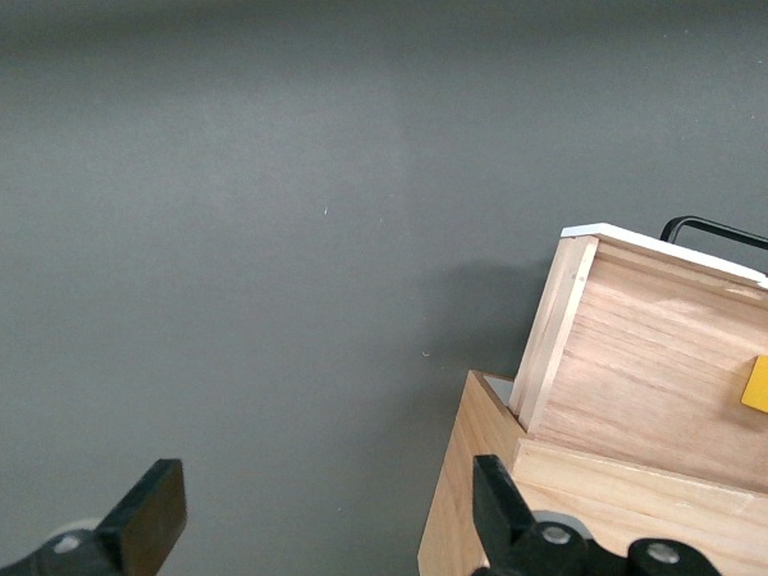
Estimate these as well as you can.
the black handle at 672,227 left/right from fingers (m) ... right by 0.27
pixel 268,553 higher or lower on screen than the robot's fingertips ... lower
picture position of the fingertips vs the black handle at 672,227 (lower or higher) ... lower
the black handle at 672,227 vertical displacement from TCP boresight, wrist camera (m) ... up by 0.10
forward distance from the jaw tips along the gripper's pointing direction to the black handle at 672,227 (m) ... 0.27
